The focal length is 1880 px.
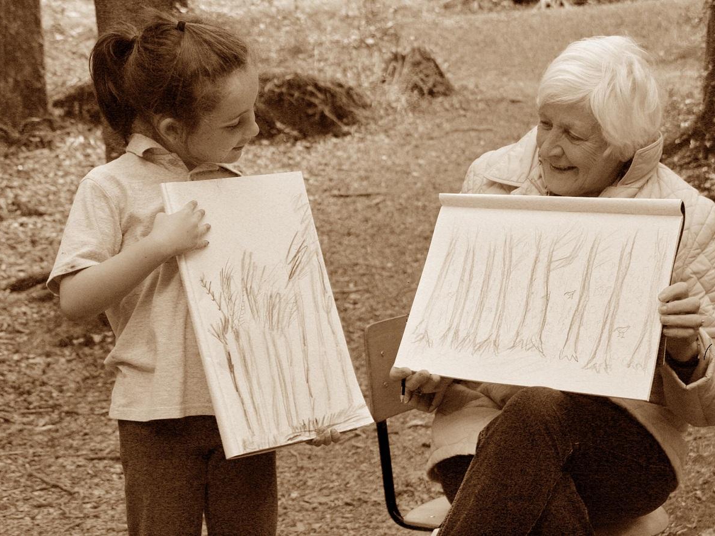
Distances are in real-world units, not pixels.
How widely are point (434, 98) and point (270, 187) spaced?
13.4m

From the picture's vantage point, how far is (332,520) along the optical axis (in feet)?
25.4

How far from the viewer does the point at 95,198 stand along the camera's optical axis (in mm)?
4247

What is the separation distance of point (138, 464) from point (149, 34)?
3.31 feet

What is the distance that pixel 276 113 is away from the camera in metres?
16.4

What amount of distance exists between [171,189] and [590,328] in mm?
1075

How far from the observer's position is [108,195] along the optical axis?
14.0ft

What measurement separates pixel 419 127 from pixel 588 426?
11856 mm

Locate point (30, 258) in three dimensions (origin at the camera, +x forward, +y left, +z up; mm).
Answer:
(12591, 2190, 67)

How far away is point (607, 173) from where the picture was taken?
5.24 m

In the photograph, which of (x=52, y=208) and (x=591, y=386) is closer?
(x=591, y=386)

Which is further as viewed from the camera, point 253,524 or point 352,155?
point 352,155

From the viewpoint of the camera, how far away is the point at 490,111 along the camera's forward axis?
55.9 feet

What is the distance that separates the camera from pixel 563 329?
4601mm

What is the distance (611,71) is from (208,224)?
1.30 metres

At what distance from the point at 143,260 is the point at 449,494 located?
148 centimetres

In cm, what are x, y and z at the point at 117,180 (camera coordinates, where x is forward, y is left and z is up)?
(434, 55, 20)

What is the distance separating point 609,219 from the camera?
4639mm

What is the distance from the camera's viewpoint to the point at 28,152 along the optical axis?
15779 mm

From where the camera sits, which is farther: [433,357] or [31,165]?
[31,165]

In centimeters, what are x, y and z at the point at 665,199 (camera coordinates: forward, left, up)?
(456, -75, 17)
